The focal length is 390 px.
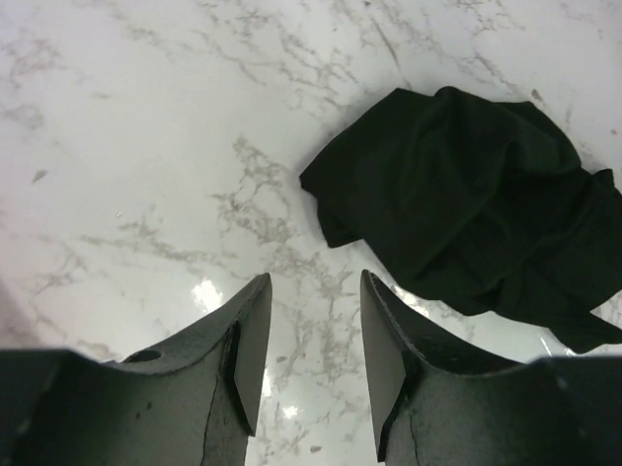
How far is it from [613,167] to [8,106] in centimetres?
53.5

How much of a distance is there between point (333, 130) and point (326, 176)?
0.142 ft

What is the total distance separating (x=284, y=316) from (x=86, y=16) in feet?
0.914

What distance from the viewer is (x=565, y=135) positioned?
13.12 inches

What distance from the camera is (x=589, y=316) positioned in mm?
358

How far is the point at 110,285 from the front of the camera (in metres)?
0.305

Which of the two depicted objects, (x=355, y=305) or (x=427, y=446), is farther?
(x=355, y=305)

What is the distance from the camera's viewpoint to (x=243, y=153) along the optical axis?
31.7 cm

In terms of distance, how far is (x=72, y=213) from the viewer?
0.297 m

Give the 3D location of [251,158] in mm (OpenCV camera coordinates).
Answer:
(-49, -61, 318)

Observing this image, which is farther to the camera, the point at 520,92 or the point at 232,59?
the point at 520,92

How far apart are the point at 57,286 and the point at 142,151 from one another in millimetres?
123

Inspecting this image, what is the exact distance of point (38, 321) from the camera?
11.72 inches

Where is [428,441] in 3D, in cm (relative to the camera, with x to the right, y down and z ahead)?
(2.0, 3.5, 6.3)

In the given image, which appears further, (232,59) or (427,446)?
(232,59)

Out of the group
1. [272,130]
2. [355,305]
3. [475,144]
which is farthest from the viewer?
[355,305]

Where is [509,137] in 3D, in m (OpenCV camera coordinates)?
(0.144, -0.069, 0.275)

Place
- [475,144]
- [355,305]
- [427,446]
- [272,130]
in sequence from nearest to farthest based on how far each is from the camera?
[427,446]
[475,144]
[272,130]
[355,305]

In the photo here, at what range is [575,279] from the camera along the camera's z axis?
1.167 ft

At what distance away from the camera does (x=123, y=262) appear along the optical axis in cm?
30.6

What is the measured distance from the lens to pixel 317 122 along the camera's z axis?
1.068 feet

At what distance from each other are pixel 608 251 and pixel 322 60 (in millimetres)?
313

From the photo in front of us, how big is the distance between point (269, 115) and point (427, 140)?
129 mm
